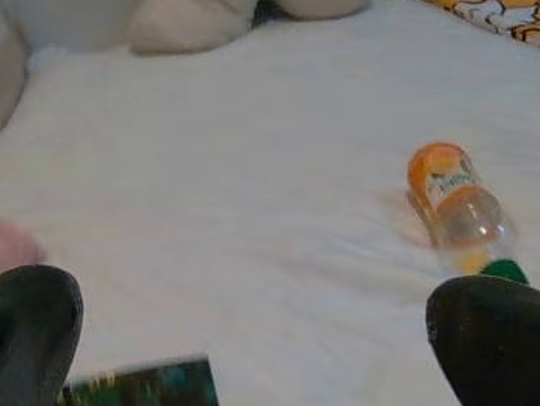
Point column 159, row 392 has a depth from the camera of 37.6 centimeters.
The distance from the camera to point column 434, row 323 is 10.6 centimeters.
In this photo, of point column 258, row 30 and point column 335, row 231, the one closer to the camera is point column 335, row 231.
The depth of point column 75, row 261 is 54.6 centimeters.
